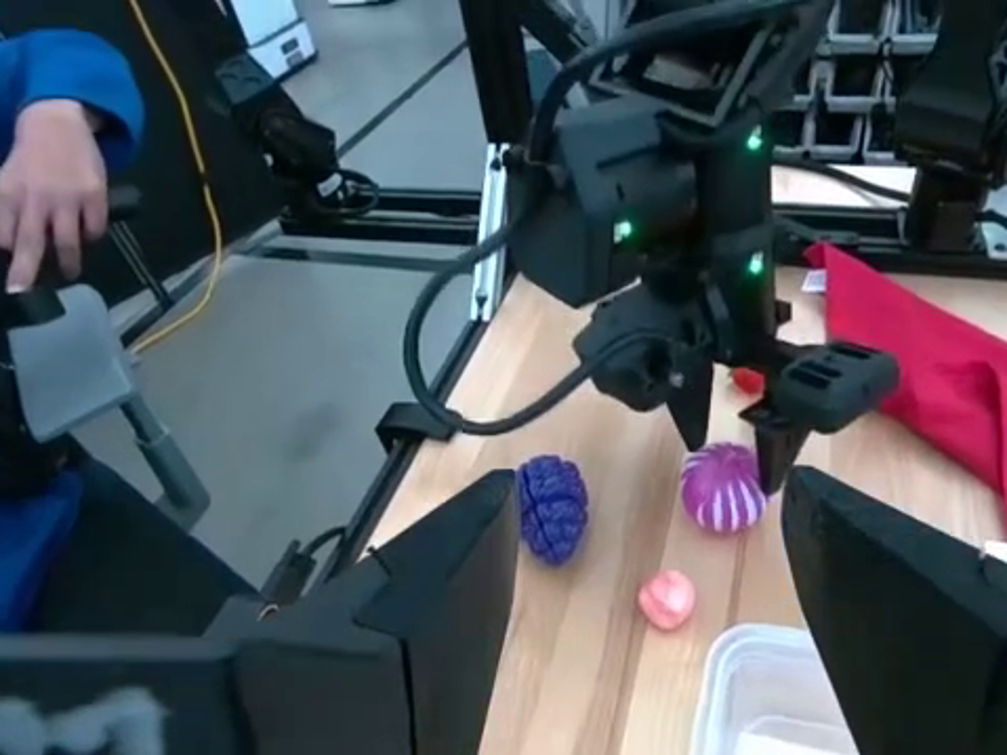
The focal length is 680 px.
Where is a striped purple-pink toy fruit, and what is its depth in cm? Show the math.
Location: (717, 484)
Endpoints: (709, 447), (733, 530)
Span in pixels = sqrt((733 - 709)^2 + (530 - 447)^2) = 86 px
Physical span ≈ 4.9 cm
Distance = focal length * physical span / span in pixels = 680 * 4.9 / 86 = 38.7 cm
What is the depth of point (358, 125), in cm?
299.9
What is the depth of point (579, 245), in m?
0.26
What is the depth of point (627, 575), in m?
0.39
